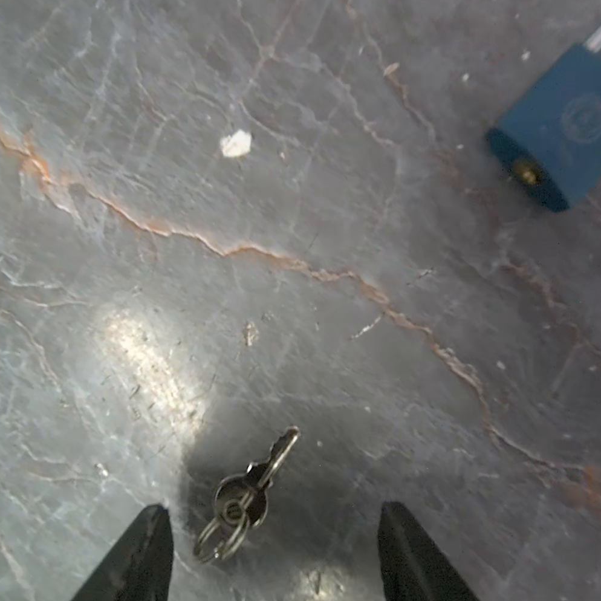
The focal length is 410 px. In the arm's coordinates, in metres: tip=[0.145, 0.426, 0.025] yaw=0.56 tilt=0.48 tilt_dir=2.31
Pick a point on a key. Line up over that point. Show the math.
Key: at (248, 498)
Going straight down, the gripper lands at: (275, 507)
Error right in the picture: about -0.007 m
Error up in the picture: about 0.002 m
Picture right, in the arm's axes = (cos(yaw), sin(yaw)) = (cos(0.56), sin(0.56)) = (0.847, 0.531)
Picture up, in the arm's axes = (-sin(yaw), cos(yaw)) = (-0.531, 0.847)
Move = error right * picture right + error up * picture up = -0.007 * (0.847, 0.531) + 0.002 * (-0.531, 0.847) = (-0.007, -0.002) m
Goal = tip + move = (0.145, 0.426) + (-0.007, -0.002) = (0.138, 0.424) m
Distance to move = sqrt((-0.007)^2 + (-0.002)^2) = 0.007 m
Lined up before the move (within 0.02 m)? 0.007 < 0.02, so yes
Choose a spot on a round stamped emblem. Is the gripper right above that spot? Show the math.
Round stamped emblem: at (583, 120)
Going straight down, the gripper lands at: (275, 507)
Error right in the picture: about 0.069 m
Error up in the picture: about 0.088 m
Picture right, in the arm's axes = (cos(yaw), sin(yaw)) = (cos(0.56), sin(0.56)) = (0.847, 0.531)
Picture up, in the arm's axes = (-sin(yaw), cos(yaw)) = (-0.531, 0.847)
Move = error right * picture right + error up * picture up = 0.069 * (0.847, 0.531) + 0.088 * (-0.531, 0.847) = (0.012, 0.111) m
Goal = tip + move = (0.145, 0.426) + (0.012, 0.111) = (0.157, 0.537) m
Distance to move = sqrt(0.012^2 + 0.111^2) = 0.112 m
Lined up (within 0.02 m)? 0.112 >= 0.02, so no
